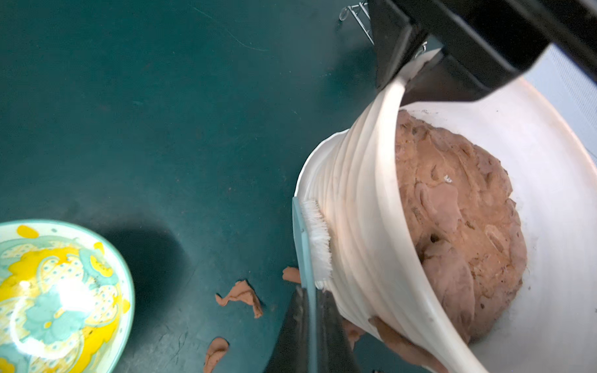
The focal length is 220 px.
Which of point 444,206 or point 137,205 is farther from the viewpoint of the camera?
point 137,205

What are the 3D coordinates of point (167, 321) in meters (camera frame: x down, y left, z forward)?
(0.112, 0.117, 0.204)

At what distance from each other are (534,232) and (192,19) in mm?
442

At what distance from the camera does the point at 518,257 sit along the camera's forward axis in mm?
185

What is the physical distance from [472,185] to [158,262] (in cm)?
30.2

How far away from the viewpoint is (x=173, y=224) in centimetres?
22.5

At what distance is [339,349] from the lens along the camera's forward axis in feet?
0.197

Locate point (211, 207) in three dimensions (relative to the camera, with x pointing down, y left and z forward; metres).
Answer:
(0.021, 0.093, 0.240)

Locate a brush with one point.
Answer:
(317,243)

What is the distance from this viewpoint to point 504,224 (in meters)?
0.196

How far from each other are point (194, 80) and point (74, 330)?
24.7cm

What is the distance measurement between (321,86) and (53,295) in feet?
1.163

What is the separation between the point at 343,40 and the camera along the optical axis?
0.384 m

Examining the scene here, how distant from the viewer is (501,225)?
0.642 ft

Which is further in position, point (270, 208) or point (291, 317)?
point (270, 208)

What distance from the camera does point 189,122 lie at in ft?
0.843

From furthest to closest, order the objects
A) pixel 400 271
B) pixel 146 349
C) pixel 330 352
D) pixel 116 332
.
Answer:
pixel 146 349, pixel 116 332, pixel 400 271, pixel 330 352

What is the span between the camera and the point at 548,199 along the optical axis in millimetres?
186
